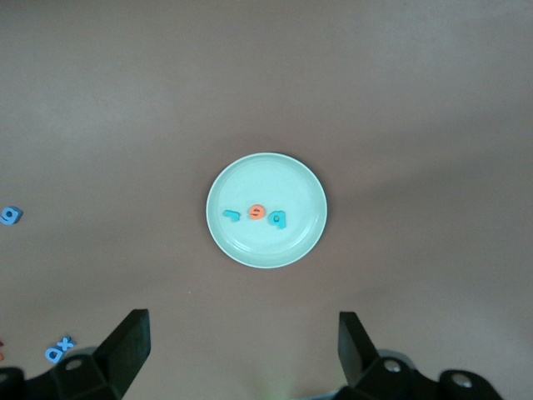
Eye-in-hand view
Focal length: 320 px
Query: Say how far the tool tip is from the blue plate at pixel (267, 206). I need it in millimetres. Tell me briefly.
Result: Around 388 millimetres to the blue plate at pixel (267, 206).
